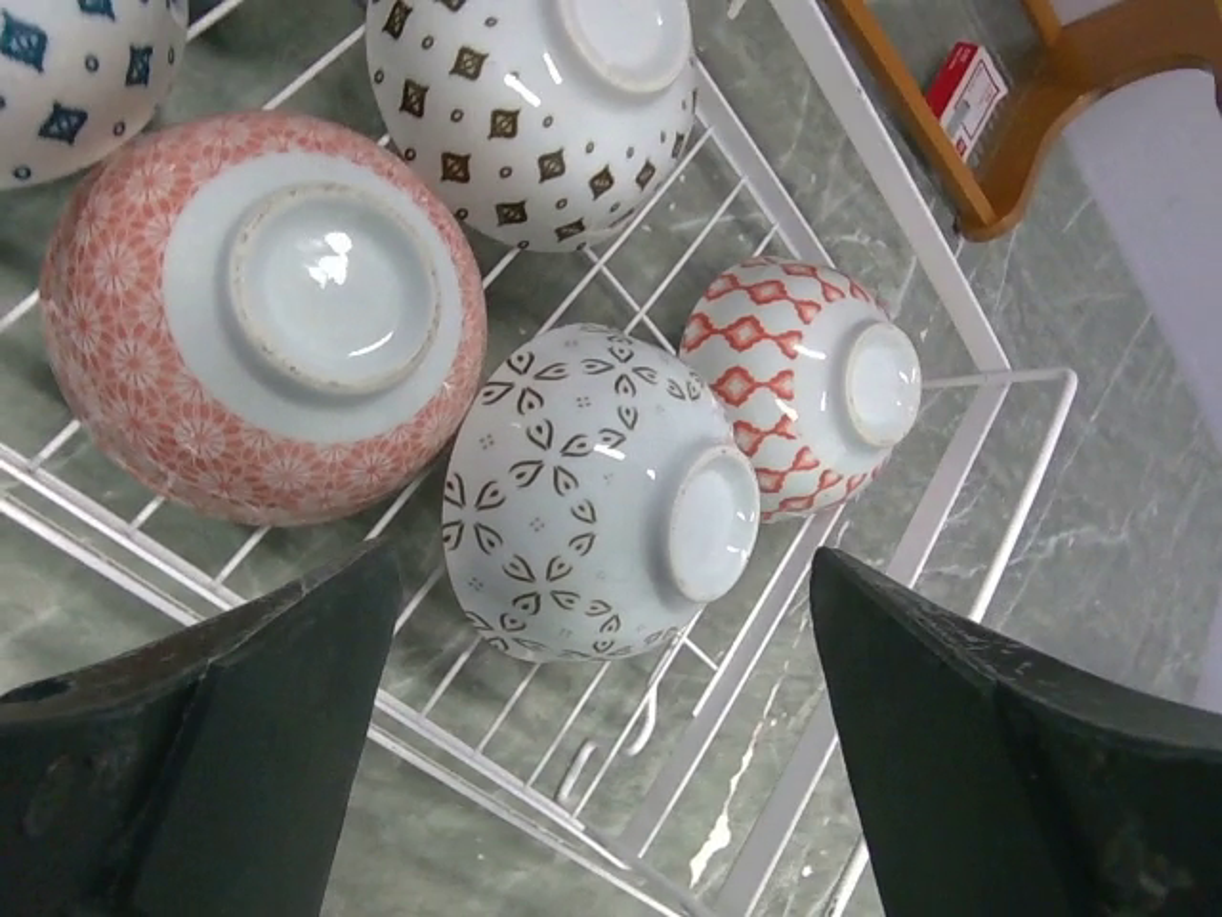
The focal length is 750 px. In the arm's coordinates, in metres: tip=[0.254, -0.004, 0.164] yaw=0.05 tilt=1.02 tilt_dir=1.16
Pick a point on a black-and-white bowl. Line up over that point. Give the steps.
Black-and-white bowl: pixel (575, 497)
Where the gripper would land: (457, 529)
Gap right in the picture ≈ 0.024 m
Gap up in the picture ≈ 0.010 m
Picture right, in the arm's axes = (cos(yaw), sin(yaw)) = (cos(0.05), sin(0.05)) = (0.999, 0.050)
Picture up, in the arm's axes = (-sin(yaw), cos(yaw)) = (-0.050, 0.999)
Move = gap right * picture right + gap up * picture up = 0.024 * (0.999, 0.050) + 0.010 * (-0.050, 0.999) = (0.023, 0.011) m
Goal = tip + move = (0.254, -0.004) + (0.023, 0.011) = (0.277, 0.007) m
Distance to move = sqrt(0.023^2 + 0.011^2) = 0.025 m
Lined up before moving (within 0.02 m)? 0.025 >= 0.02, so no
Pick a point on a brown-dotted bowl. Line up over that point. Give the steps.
Brown-dotted bowl: pixel (518, 98)
Where the gripper would land: (457, 529)
Gap right in the picture ≈ 0.013 m
Gap up in the picture ≈ 0.122 m
Picture right, in the arm's axes = (cos(yaw), sin(yaw)) = (cos(0.05), sin(0.05)) = (0.999, 0.050)
Picture up, in the arm's axes = (-sin(yaw), cos(yaw)) = (-0.050, 0.999)
Move = gap right * picture right + gap up * picture up = 0.013 * (0.999, 0.050) + 0.122 * (-0.050, 0.999) = (0.007, 0.123) m
Goal = tip + move = (0.254, -0.004) + (0.007, 0.123) = (0.261, 0.119) m
Distance to move = sqrt(0.007^2 + 0.123^2) = 0.123 m
Lined up before moving (within 0.02 m)? 0.123 >= 0.02, so no
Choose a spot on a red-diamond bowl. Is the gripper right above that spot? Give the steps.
Red-diamond bowl: pixel (793, 383)
Where the gripper would land: (457, 529)
Gap right in the picture ≈ 0.128 m
Gap up in the picture ≈ 0.049 m
Picture right, in the arm's axes = (cos(yaw), sin(yaw)) = (cos(0.05), sin(0.05)) = (0.999, 0.050)
Picture up, in the arm's axes = (-sin(yaw), cos(yaw)) = (-0.050, 0.999)
Move = gap right * picture right + gap up * picture up = 0.128 * (0.999, 0.050) + 0.049 * (-0.050, 0.999) = (0.125, 0.055) m
Goal = tip + move = (0.254, -0.004) + (0.125, 0.055) = (0.379, 0.051) m
Distance to move = sqrt(0.125^2 + 0.055^2) = 0.137 m
Lined up (within 0.02 m)? 0.137 >= 0.02, so no
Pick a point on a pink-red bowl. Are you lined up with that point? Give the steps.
Pink-red bowl: pixel (270, 316)
Where the gripper would land: (457, 529)
Gap right in the picture ≈ -0.055 m
Gap up in the picture ≈ 0.051 m
Picture right, in the arm's axes = (cos(yaw), sin(yaw)) = (cos(0.05), sin(0.05)) = (0.999, 0.050)
Picture up, in the arm's axes = (-sin(yaw), cos(yaw)) = (-0.050, 0.999)
Move = gap right * picture right + gap up * picture up = -0.055 * (0.999, 0.050) + 0.051 * (-0.050, 0.999) = (-0.057, 0.048) m
Goal = tip + move = (0.254, -0.004) + (-0.057, 0.048) = (0.197, 0.044) m
Distance to move = sqrt((-0.057)^2 + 0.048^2) = 0.075 m
Lined up (within 0.02 m)? 0.075 >= 0.02, so no
